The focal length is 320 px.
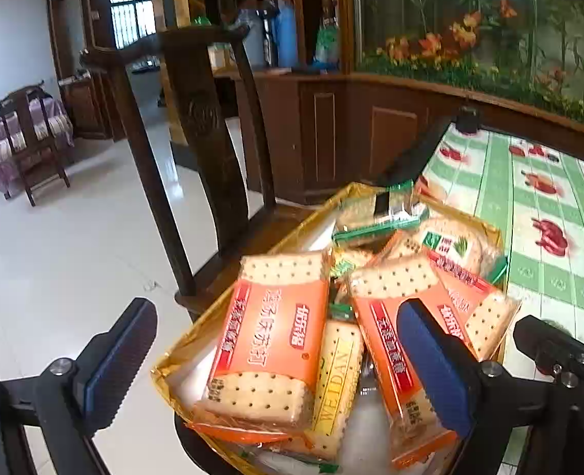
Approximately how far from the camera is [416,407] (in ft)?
0.422

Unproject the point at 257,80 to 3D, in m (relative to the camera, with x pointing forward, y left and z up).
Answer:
(1.452, 0.170, 0.795)

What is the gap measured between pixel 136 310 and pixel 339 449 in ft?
0.415

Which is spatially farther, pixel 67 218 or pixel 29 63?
pixel 29 63

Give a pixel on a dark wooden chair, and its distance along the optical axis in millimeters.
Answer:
[197,145], 586 millimeters

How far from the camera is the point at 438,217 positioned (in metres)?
0.279

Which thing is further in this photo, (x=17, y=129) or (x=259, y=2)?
(x=17, y=129)

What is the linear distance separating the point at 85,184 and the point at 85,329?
162.1 centimetres

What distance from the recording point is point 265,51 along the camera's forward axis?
1519 millimetres

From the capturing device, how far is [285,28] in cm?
138.3

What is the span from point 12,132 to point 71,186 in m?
0.747

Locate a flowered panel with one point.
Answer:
[509, 6]

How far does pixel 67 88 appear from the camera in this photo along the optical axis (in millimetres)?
3040

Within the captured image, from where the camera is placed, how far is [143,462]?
27.11 inches

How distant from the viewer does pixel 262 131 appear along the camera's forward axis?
76.0cm

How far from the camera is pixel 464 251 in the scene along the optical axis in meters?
0.226

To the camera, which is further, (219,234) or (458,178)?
(219,234)

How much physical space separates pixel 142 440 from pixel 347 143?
1586mm

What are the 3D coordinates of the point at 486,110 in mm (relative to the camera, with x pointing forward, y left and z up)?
(1094, -849, 526)
